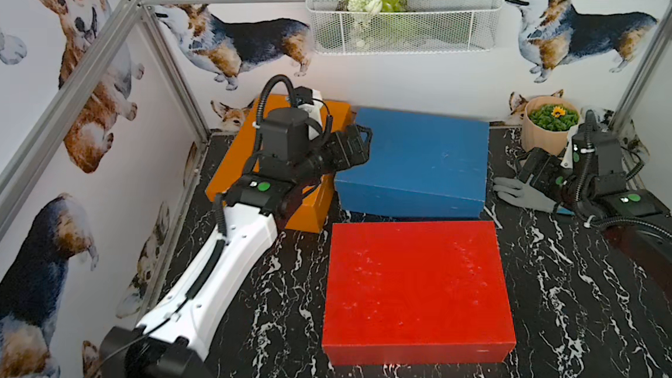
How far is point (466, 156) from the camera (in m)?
1.03
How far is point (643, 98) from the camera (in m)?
1.17
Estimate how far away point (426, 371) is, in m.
0.83
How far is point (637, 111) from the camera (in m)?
1.21
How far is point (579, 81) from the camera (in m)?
1.17
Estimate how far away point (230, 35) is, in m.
1.05
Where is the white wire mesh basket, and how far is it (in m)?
(348, 15), 0.854 m
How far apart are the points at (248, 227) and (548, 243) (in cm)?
72.4
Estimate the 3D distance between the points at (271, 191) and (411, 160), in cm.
50.4
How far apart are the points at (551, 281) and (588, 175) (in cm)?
40.1
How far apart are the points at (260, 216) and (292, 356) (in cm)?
44.0
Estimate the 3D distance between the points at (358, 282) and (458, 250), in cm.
20.8
